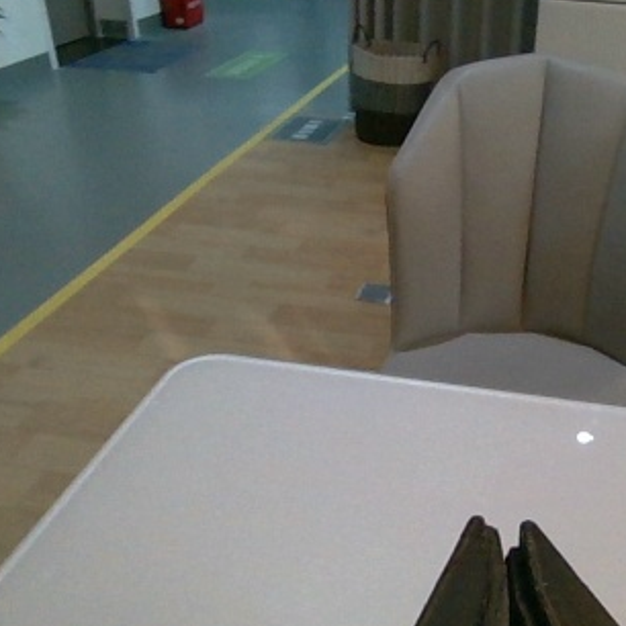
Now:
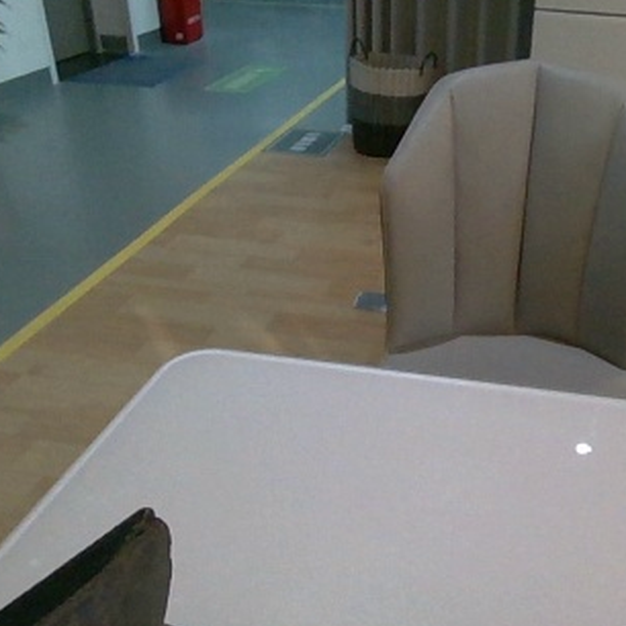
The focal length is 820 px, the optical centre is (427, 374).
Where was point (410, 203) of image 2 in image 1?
[416, 199]
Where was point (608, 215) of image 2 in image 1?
[617, 213]
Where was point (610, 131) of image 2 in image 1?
[620, 127]
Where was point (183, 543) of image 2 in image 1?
[191, 559]
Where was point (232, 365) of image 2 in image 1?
[238, 371]
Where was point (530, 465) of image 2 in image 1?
[543, 477]
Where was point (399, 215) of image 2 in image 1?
[406, 212]
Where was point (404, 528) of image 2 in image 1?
[415, 544]
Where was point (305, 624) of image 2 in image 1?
out of view
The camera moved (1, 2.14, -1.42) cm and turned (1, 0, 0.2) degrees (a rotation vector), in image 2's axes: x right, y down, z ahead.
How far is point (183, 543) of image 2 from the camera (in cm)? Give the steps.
Match in image 1: (191, 559)
Lens distortion: small
With the camera's turn undone = (191, 559) rotated by (-1, 0, -0.2) degrees = (191, 575)
Shift in y = 575 - 543 = 32 px
Pixels from centre = 575 - 374 = 201 px
Depth = (focal length * move down - pixels from centre * move ahead) / shift = (820 * 2.14 - 201 * (-1.42)) / 32 = (1754.8 - (-285.42)) / 32 = 2040.22 / 32 = 63.8 cm
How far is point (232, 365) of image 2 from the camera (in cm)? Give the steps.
Match in image 1: (238, 371)
Lens distortion: small
With the camera's turn undone = (238, 371) rotated by (-1, 0, -0.2) degrees = (238, 386)
Shift in y = 386 - 365 = 21 px
Pixels from centre = 386 - 374 = 12 px
Depth = (focal length * move down - pixels from centre * move ahead) / shift = (820 * 2.14 - 12 * (-1.42)) / 21 = (1754.8 - (-17.04)) / 21 = 1771.84 / 21 = 84.4 cm
